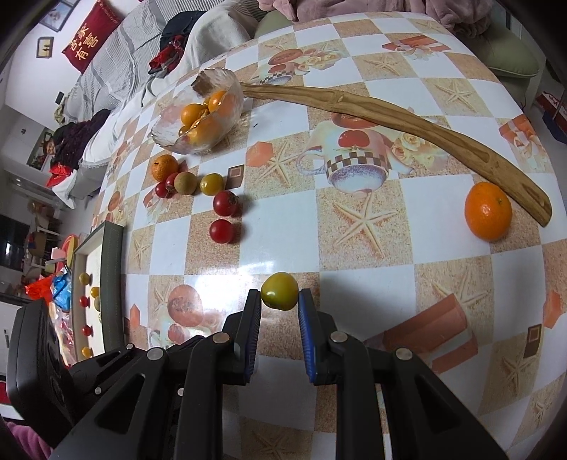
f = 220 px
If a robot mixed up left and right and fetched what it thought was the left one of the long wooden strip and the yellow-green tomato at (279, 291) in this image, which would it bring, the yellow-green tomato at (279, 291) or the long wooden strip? The long wooden strip.
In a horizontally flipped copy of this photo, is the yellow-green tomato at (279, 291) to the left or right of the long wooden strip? Right.
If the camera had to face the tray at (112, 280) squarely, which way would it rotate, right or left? Left.
